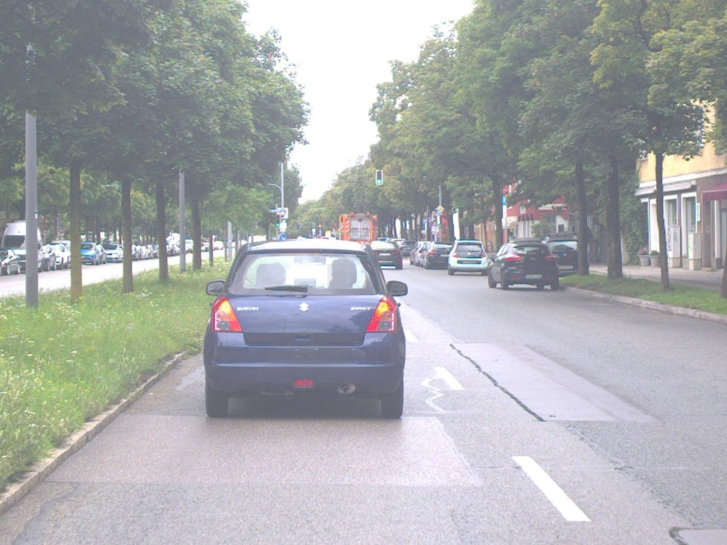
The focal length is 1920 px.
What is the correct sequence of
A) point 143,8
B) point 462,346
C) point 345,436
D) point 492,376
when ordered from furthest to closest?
point 462,346
point 492,376
point 143,8
point 345,436

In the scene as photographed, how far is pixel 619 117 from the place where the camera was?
46.4 meters

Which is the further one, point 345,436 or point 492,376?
point 492,376

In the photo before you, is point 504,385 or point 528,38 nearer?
point 504,385

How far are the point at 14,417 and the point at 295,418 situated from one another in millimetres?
4334

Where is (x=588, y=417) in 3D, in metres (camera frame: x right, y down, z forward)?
(1.93, 1.23, 16.48)

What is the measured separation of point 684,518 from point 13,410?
3899 millimetres

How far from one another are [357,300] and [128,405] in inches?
89.8

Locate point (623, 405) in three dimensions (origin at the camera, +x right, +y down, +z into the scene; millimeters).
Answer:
(2399, 1218, 17750)

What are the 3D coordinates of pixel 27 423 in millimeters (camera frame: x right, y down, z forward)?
(-1934, 866, 11059)

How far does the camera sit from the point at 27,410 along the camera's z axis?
11.3 m

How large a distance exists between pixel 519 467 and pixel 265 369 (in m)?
3.03

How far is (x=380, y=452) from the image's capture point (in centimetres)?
1361

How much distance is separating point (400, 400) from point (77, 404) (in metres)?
2.74

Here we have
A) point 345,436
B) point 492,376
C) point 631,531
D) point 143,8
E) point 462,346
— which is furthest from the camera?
point 462,346

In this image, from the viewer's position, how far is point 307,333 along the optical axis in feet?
49.5

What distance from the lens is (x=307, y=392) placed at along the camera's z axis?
49.4 ft

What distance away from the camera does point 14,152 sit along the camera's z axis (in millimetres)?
34449

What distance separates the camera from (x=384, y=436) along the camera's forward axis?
1475 cm

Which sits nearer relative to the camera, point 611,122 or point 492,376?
point 492,376

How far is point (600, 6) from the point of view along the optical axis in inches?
1825

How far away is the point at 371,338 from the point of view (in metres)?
15.1

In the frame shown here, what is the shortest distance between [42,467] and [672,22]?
30775mm
